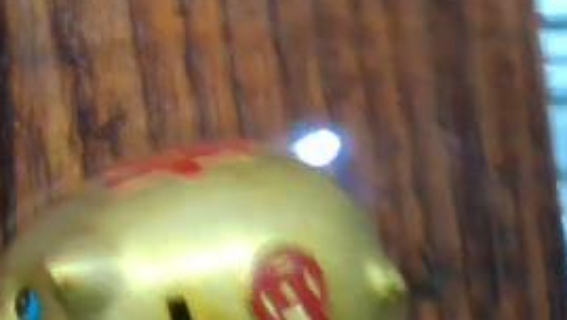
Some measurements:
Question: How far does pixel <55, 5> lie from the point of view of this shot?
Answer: Approximately 0.415 meters.

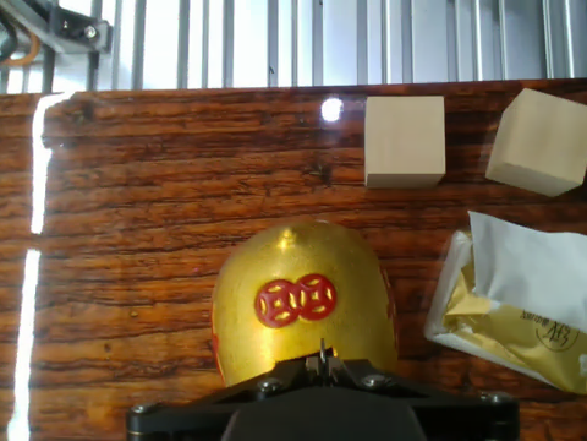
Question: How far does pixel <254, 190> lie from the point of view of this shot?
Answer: Approximately 0.477 meters.

